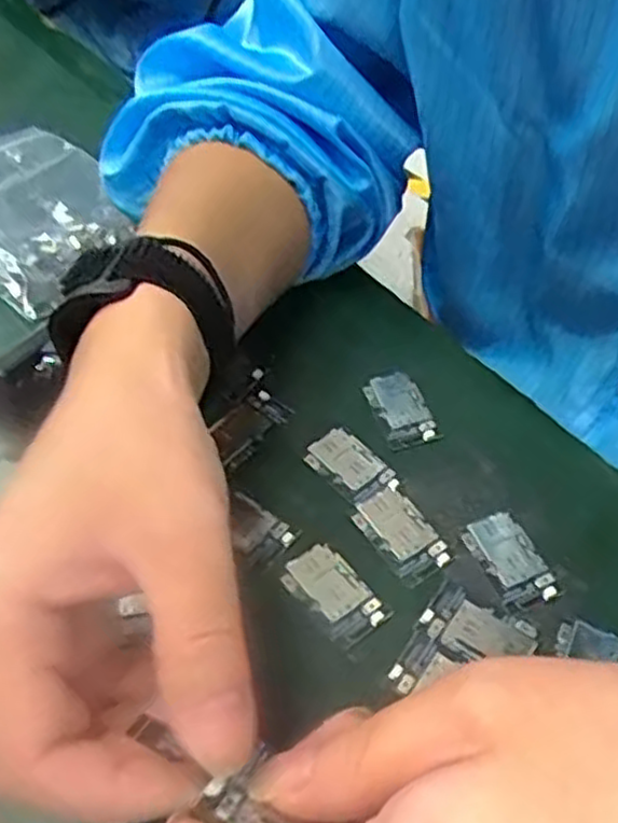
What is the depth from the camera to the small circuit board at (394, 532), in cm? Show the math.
Opposite edges: (368, 494), (430, 573)
Real span across the view ≈ 3.8 cm
Span in the image = √((430 − 368)² + (573 − 494)²) = 100 px
Focal length ≈ 790 px
Depth = focal length × real span ÷ span in the image = 790 × 3.8 ÷ 100 = 30.0 cm
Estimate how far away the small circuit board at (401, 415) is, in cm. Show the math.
Opposite edges: (383, 375), (418, 445)
Real span across the view ≈ 3.3 cm
Span in the image = √((418 − 383)² + (445 − 375)²) = 78 px
Depth = focal length × real span ÷ span in the image = 790 × 3.3 ÷ 78 = 33.4 cm
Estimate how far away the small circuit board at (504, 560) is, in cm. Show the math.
Opposite edges: (488, 515), (545, 602)
Real span across the view ≈ 3.8 cm
Span in the image = √((545 − 488)² + (602 − 515)²) = 104 px
Depth = focal length × real span ÷ span in the image = 790 × 3.8 ÷ 104 = 28.9 cm
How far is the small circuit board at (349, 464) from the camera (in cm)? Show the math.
Opposite edges: (316, 440), (374, 490)
Real span across the view ≈ 3.0 cm
Span in the image = √((374 − 316)² + (490 − 440)²) = 77 px
Depth = focal length × real span ÷ span in the image = 790 × 3.0 ÷ 77 = 30.8 cm
